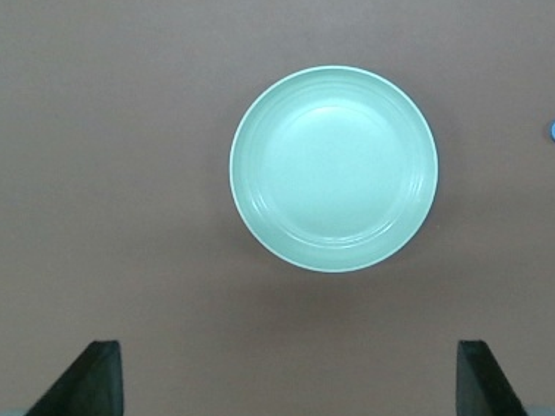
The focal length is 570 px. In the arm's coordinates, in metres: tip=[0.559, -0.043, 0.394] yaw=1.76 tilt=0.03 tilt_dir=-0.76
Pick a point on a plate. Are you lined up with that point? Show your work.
Plate: at (333, 150)
Going straight down, the gripper lands at: (327, 158)
Gap right in the image ≈ 0.006 m
Gap up in the image ≈ 0.008 m
Image right, in the arm's axes = (cos(yaw), sin(yaw)) = (cos(1.76), sin(1.76)) = (-0.188, 0.982)
Image up, in the arm's axes = (-sin(yaw), cos(yaw)) = (-0.982, -0.188)
Move = gap right × image right + gap up × image up = 0.006 × (-0.188, 0.982) + 0.008 × (-0.982, -0.188) = (-0.009, 0.004) m
Target = tip + move = (0.559, -0.043) + (-0.009, 0.004) = (0.550, -0.039) m
Length of the move = √((-0.009)² + 0.004²) = 0.010 m
Lined up (within 0.02 m)? 0.010 < 0.02, so yes
